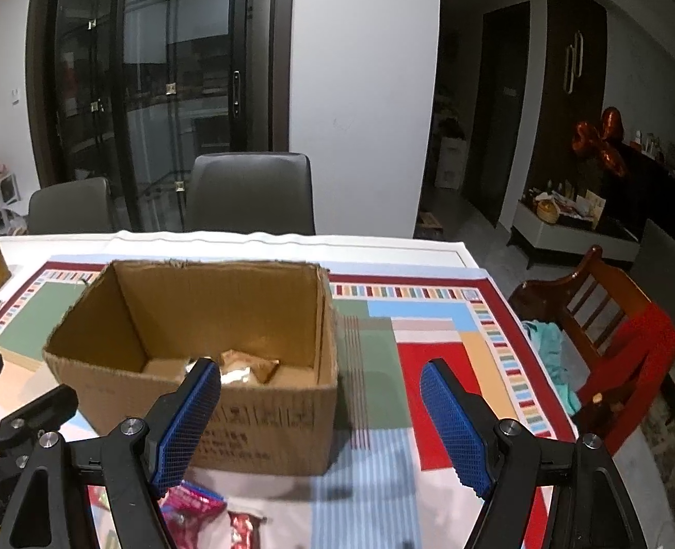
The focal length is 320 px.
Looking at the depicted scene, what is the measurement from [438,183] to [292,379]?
337.0 centimetres

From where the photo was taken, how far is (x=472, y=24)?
237.5 centimetres

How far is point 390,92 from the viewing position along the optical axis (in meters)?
1.120

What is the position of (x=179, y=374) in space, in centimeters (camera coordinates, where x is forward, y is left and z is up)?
(33.3, 18.6, -11.9)

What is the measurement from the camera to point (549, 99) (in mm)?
1673

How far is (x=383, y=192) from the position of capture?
1.369 metres

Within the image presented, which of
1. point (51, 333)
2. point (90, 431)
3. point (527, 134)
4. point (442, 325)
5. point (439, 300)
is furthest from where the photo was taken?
point (527, 134)

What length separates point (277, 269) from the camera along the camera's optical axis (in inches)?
11.58

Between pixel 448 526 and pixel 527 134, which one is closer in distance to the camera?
pixel 448 526

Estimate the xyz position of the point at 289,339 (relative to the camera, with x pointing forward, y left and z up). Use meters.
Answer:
(0.340, 0.052, -0.070)

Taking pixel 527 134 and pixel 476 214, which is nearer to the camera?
pixel 527 134

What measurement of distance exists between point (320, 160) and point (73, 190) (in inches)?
37.65

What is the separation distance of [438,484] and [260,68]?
145.2cm

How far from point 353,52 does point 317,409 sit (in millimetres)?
1266

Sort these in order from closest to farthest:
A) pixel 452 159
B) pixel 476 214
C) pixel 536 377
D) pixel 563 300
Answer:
pixel 536 377
pixel 563 300
pixel 476 214
pixel 452 159

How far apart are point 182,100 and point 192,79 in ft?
0.368

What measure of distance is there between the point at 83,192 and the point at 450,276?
0.972 meters

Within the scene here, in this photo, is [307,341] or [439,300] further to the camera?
[439,300]

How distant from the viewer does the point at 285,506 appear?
0.230 m

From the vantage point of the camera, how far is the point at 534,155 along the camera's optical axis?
1.926 m

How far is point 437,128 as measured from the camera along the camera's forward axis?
3109mm

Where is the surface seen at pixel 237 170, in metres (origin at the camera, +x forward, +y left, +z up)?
(0.850, 0.286, 0.299)

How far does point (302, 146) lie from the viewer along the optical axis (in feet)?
4.076
